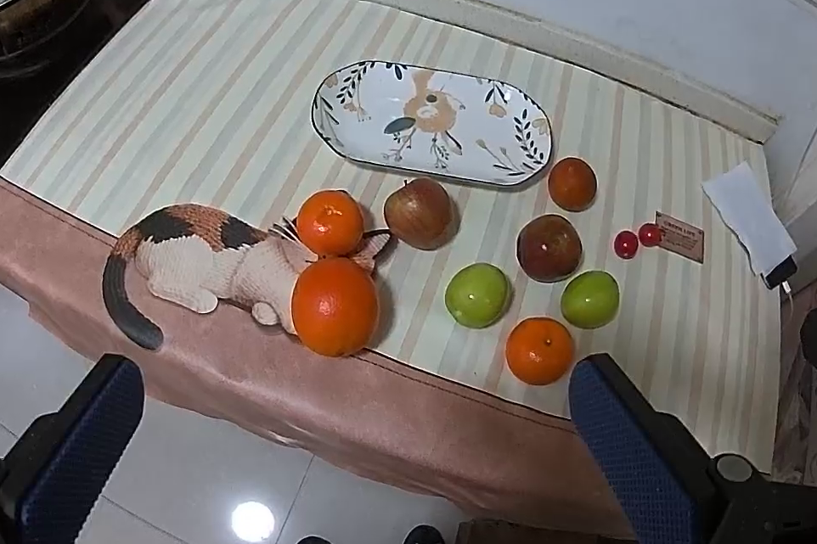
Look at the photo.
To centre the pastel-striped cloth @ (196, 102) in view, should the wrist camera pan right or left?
Left

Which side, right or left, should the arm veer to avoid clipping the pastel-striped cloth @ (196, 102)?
Right

